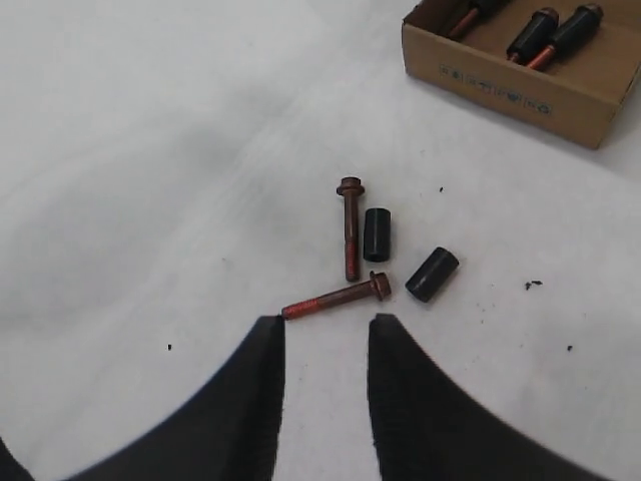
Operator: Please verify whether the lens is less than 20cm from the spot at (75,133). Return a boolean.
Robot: false
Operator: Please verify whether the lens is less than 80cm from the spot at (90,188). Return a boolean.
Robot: true
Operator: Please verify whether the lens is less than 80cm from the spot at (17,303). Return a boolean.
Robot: true
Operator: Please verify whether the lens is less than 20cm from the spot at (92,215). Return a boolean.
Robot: false
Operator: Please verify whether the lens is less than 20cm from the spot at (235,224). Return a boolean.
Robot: false
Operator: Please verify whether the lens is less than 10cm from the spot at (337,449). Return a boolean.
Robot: false
